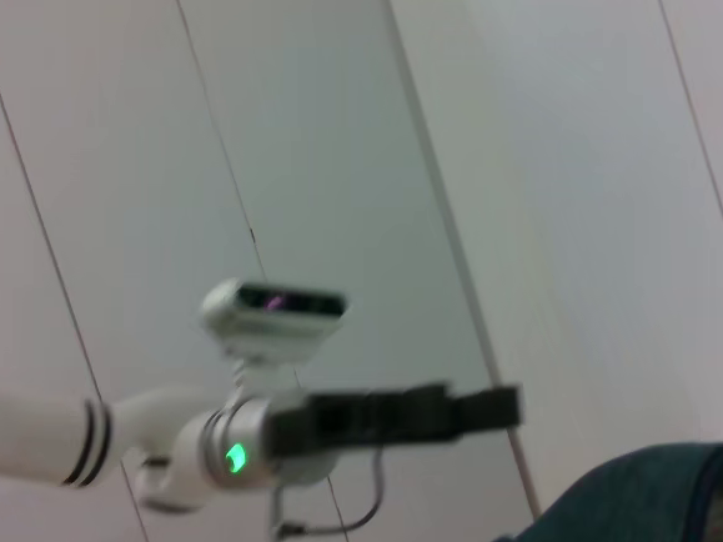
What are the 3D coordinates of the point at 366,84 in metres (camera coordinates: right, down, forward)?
(0.010, -0.353, 1.429)

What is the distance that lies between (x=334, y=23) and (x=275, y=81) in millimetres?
153

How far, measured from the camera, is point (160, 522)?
1.455 m

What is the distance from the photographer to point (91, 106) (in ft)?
4.598

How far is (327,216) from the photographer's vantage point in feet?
4.734

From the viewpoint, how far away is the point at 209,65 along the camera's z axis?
4.618 feet

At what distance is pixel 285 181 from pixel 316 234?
0.115m

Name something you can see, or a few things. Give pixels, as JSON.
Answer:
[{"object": "bag", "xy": [638, 508]}]

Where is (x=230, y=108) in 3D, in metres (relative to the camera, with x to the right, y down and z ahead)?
(-0.244, -0.304, 1.417)

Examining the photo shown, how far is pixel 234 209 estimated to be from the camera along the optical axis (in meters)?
1.431

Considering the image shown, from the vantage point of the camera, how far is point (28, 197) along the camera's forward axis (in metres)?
1.405

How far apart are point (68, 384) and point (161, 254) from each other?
0.295m

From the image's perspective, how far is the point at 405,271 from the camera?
4.778 feet

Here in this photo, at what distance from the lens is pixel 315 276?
1445 mm

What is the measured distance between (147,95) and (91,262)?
326 mm
